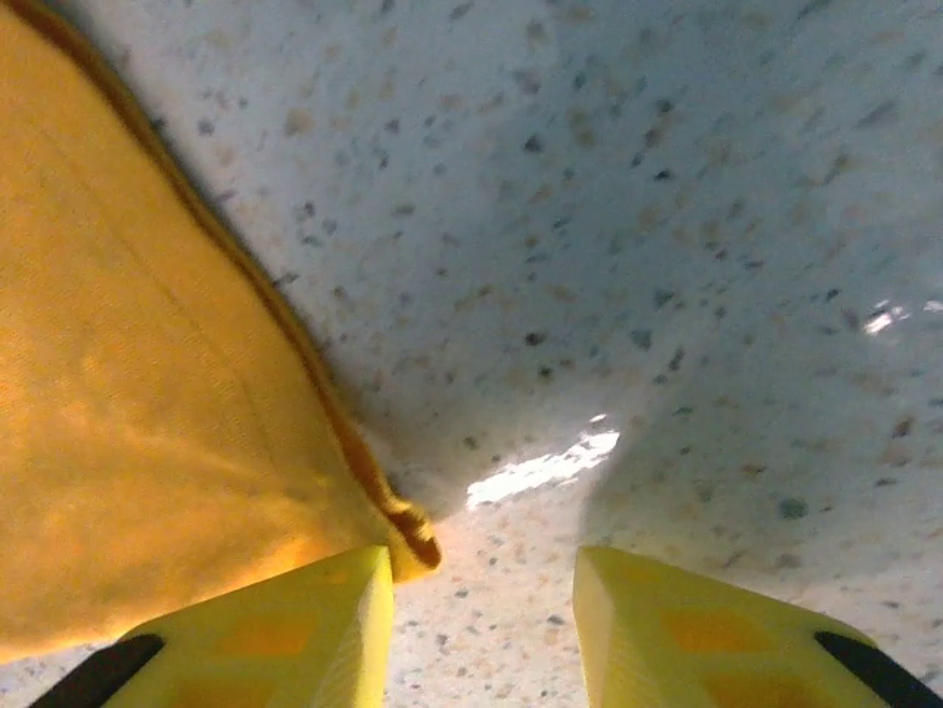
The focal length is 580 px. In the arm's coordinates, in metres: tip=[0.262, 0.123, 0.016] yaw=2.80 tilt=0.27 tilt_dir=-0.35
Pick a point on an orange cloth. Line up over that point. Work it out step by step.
Orange cloth: pixel (184, 460)
Spot straight below the gripper: (493, 543)
Offset right in the picture ≈ -0.060 m
Offset up in the picture ≈ 0.007 m
Picture right, in the arm's axes = (cos(yaw), sin(yaw)) = (cos(2.80), sin(2.80)) = (-0.942, 0.335)
Picture up, in the arm's axes = (-sin(yaw), cos(yaw)) = (-0.335, -0.942)
Move = offset right × picture right + offset up × picture up = -0.060 × (-0.942, 0.335) + 0.007 × (-0.335, -0.942) = (0.054, -0.027) m
New position = tip + move = (0.262, 0.123) + (0.054, -0.027) = (0.316, 0.096) m
Length of the move = √(0.054² + (-0.027)²) = 0.060 m
Lined up before moving (within 0.02 m)? 0.060 ≥ 0.02, so no
